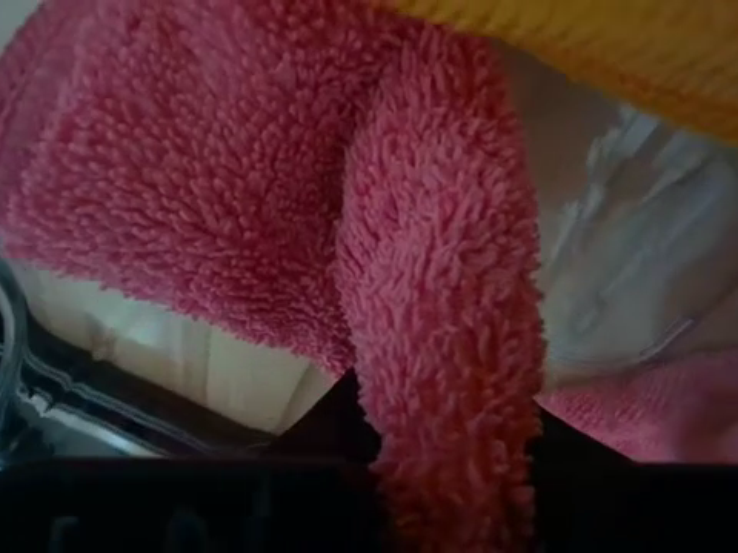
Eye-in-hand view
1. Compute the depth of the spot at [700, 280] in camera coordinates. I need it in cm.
12.9 cm
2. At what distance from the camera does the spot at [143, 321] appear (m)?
0.255 m
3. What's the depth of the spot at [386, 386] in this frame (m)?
0.070 m
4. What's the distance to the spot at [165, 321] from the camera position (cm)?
24.7 cm
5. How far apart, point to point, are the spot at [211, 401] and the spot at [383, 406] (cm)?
25.3 cm
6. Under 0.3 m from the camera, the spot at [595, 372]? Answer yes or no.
yes
